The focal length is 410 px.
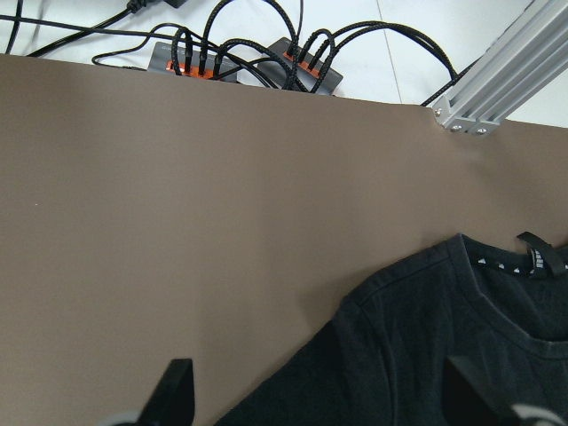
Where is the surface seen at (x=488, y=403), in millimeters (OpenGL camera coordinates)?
(54, -50, -109)

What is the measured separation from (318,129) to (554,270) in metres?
0.27

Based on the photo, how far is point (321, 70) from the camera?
47.8cm

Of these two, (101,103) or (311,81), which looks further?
(311,81)

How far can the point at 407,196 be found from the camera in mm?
392

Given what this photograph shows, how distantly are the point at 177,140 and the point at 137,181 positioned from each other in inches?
1.94

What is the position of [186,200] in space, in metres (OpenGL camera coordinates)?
(-0.075, 0.012, -0.317)

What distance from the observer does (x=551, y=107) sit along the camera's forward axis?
628 mm

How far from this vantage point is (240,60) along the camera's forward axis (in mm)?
432

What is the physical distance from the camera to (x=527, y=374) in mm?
350

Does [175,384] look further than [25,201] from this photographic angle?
No

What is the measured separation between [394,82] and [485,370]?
1.234 ft

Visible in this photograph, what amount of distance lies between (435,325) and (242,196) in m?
0.19

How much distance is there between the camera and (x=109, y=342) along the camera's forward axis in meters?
0.26

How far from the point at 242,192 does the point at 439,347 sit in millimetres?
204

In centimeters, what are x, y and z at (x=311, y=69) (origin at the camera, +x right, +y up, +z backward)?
(3.2, 17.0, -48.2)

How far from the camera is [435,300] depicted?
0.35m

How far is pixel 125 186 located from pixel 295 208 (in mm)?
134

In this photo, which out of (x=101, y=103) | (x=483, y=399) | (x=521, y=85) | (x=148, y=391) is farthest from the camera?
(x=521, y=85)

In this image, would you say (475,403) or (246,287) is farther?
(246,287)

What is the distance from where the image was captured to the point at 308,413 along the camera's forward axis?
276 millimetres

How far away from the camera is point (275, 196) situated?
0.34 metres

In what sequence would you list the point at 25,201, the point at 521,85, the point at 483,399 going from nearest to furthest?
1. the point at 483,399
2. the point at 25,201
3. the point at 521,85
